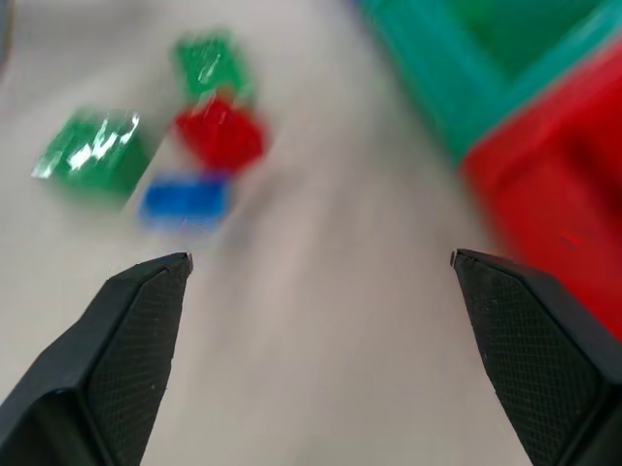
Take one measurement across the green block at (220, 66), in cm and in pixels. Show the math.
Physical size ~ 3.3 cm
Endpoints: (184, 80), (243, 59)
Size in pixels = sqrt((243 - 184)**2 + (80 - 59)**2) = 63 px
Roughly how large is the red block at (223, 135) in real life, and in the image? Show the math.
Physical size ~ 3.3 cm
Endpoints: (199, 106), (248, 165)
Size in pixels = sqrt((248 - 199)**2 + (165 - 106)**2) = 77 px
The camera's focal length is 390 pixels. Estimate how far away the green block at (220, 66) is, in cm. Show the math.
Distance = focal length * physical size / size in pixels = 390 * 3.3 / 63 = 20.4 cm
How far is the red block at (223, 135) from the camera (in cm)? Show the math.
Distance = focal length * physical size / size in pixels = 390 * 3.3 / 77 = 16.7 cm
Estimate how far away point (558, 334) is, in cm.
6.3
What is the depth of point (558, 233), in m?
0.119
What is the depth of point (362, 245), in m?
0.162
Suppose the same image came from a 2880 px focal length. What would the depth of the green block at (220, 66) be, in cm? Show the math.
Distance = focal length * physical size / size in pixels = 2880 * 3.3 / 63 = 150.9 cm
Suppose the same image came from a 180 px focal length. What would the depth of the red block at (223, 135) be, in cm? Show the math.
Distance = focal length * physical size / size in pixels = 180 * 3.3 / 77 = 7.7 cm
